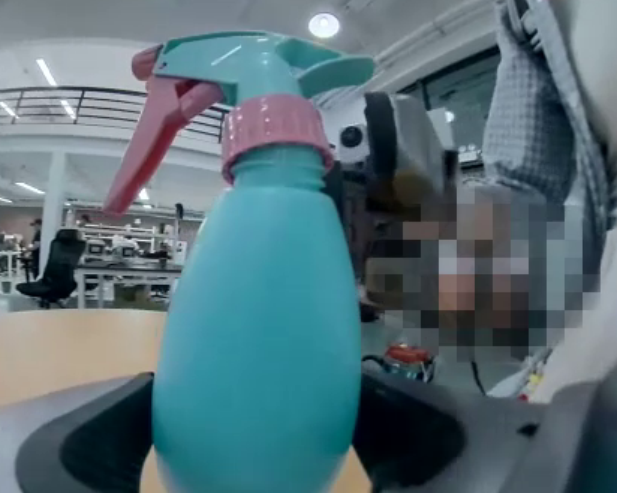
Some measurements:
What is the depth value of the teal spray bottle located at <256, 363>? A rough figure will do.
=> Approximately 5 centimeters.
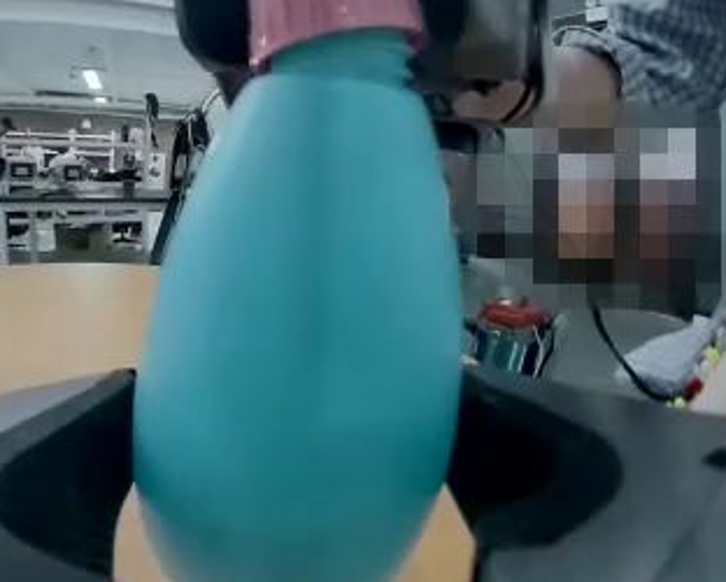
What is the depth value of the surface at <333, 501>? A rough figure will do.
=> Approximately 7 centimeters.
